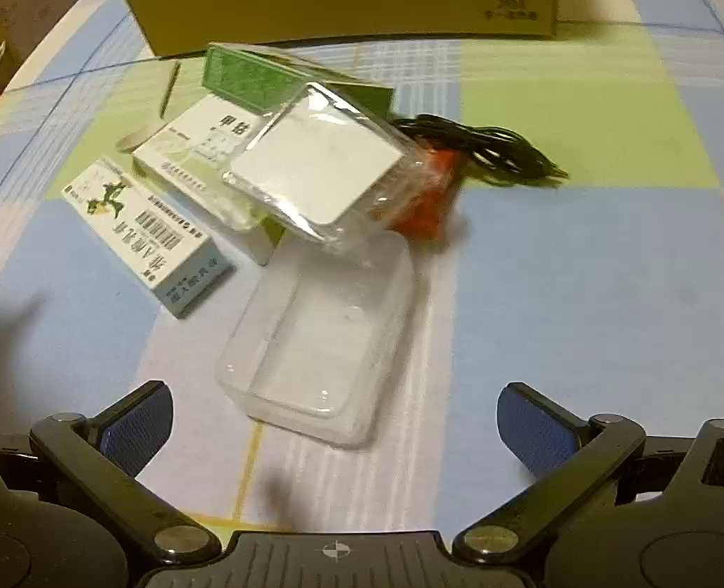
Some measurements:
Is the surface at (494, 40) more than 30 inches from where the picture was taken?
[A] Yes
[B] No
[B] No

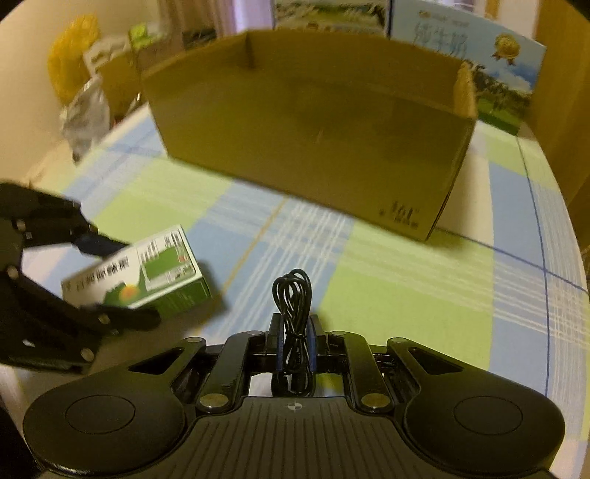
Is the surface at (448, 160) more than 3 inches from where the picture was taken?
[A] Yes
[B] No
[A] Yes

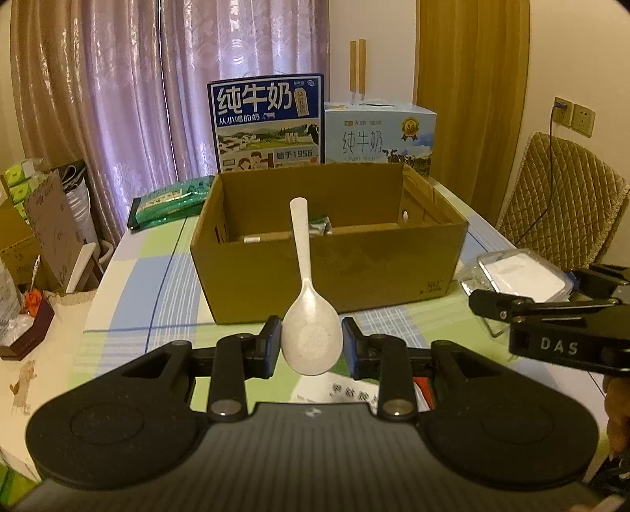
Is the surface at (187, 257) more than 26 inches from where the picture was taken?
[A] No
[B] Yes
[A] No

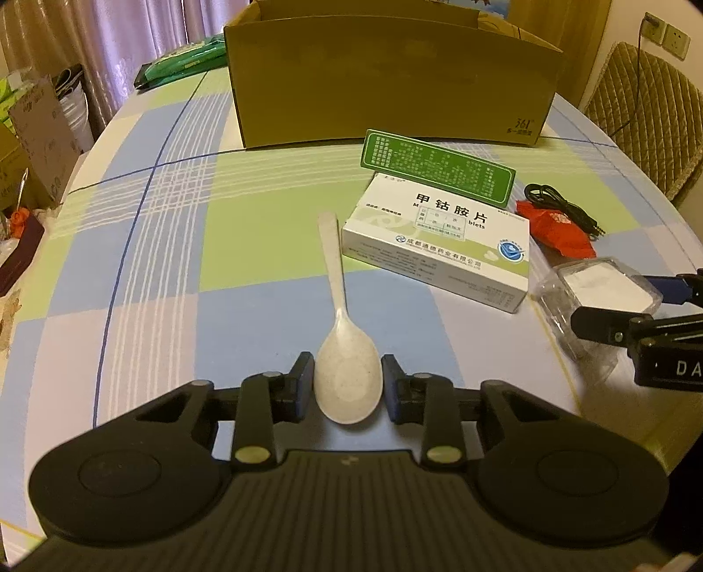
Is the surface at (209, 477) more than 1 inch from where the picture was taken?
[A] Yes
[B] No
[A] Yes

